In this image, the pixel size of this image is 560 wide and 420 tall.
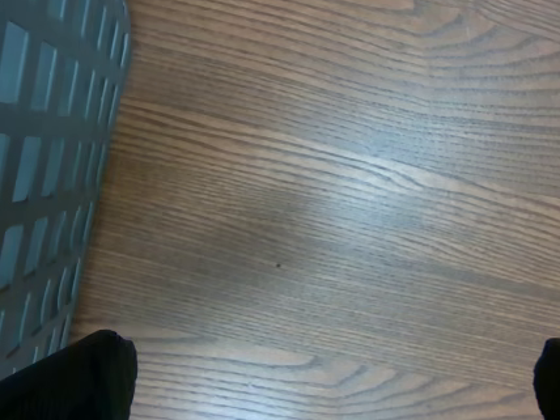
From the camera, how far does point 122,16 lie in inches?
10.42

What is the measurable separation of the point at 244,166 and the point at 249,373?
16.0 centimetres

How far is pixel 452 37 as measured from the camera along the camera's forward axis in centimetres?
30.9

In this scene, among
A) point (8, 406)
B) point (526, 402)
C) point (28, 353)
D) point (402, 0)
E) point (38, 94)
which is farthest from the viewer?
point (526, 402)

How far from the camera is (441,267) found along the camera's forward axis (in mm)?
326

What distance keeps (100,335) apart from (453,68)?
1.007 feet

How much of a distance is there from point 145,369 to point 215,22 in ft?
0.862

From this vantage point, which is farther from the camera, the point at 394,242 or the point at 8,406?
the point at 394,242

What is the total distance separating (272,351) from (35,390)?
274 millimetres

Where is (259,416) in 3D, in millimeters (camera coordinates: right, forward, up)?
(-15, 339, -163)

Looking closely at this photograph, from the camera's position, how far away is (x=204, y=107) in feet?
1.041

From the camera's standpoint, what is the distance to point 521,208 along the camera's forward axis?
320mm

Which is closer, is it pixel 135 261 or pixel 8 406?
pixel 8 406

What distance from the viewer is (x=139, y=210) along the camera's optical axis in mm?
325

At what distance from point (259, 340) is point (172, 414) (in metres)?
0.088

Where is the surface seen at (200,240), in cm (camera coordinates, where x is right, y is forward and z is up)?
(-5.8, 32.7, -2.2)

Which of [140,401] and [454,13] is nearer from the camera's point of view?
[454,13]

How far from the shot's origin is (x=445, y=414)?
338mm

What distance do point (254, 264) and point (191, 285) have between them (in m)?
0.049

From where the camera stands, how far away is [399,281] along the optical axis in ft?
1.075

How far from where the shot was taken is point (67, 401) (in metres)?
0.082

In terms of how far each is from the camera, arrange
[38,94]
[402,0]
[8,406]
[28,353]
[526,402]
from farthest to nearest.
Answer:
1. [526,402]
2. [402,0]
3. [28,353]
4. [38,94]
5. [8,406]

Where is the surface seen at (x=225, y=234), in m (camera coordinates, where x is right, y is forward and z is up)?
(-0.039, 0.326, -0.019)
